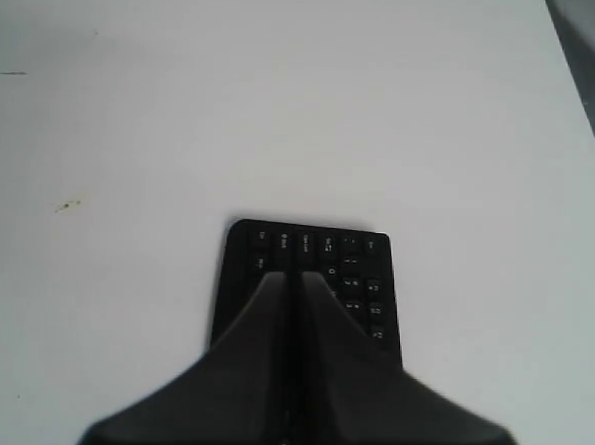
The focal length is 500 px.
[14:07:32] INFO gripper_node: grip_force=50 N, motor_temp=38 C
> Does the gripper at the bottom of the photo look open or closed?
It looks closed.
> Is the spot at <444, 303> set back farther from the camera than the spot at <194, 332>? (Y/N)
Y.
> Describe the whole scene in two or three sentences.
A black keypad or small keyboard with pale markings on its keys lies on a mostly bare white surface. A dark, blurry gripper reaches in from the bottom edge and covers part of it. There are a few small marks on the left of the surface, and a dark area shows past its edge at the top right.
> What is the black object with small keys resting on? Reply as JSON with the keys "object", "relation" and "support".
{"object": "black keypad", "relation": "on", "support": "white surface"}
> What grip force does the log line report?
50 N
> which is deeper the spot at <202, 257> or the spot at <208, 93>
spot at <208, 93>
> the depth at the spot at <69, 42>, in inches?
18.9
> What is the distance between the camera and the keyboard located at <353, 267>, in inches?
16.4
